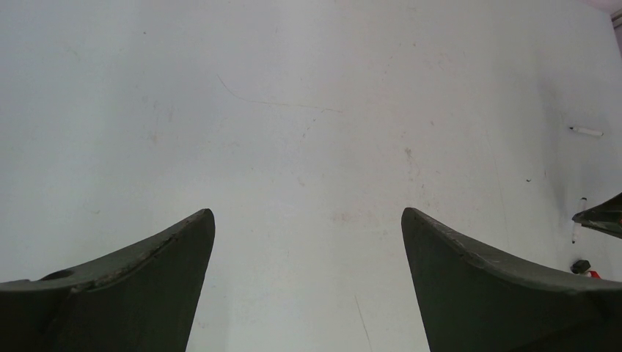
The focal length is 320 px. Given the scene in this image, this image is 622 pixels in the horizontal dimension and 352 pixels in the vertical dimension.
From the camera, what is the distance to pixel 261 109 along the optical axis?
1.280 feet

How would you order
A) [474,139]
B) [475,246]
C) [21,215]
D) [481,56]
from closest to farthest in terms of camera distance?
[475,246] → [21,215] → [474,139] → [481,56]

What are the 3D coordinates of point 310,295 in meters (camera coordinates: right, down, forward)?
(-0.003, 0.135, 0.358)

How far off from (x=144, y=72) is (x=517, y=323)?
1.306ft

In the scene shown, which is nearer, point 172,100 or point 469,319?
point 469,319

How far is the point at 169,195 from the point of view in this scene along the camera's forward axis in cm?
33.3

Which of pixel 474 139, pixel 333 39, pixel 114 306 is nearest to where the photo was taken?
pixel 114 306

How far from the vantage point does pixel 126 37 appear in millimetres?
355

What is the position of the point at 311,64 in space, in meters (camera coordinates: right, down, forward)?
(-0.003, -0.154, 0.431)

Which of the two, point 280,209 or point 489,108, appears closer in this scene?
point 280,209

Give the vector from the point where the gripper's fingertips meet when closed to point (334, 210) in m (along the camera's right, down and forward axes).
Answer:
(0.029, 0.024, 0.242)

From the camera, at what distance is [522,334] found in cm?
6.5

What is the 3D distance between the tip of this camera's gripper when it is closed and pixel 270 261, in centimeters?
22.1

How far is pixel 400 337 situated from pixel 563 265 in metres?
0.327

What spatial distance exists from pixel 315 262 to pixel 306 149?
5.44 inches

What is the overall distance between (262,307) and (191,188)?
5.88 inches

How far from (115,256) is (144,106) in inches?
11.91

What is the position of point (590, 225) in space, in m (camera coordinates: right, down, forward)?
(0.424, 0.075, 0.478)

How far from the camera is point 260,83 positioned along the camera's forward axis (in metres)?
0.398

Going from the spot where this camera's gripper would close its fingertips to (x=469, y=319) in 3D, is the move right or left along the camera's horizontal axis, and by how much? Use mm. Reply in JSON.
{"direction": "right", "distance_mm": 45}

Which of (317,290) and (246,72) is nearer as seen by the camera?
(317,290)

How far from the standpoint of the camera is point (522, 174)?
1.707 ft

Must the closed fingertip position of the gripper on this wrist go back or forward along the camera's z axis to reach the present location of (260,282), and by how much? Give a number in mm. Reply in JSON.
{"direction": "forward", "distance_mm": 194}

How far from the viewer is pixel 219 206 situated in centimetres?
34.7

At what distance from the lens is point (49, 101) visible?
1.033 ft

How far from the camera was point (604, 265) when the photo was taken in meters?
0.537

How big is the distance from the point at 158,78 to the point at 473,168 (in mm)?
454
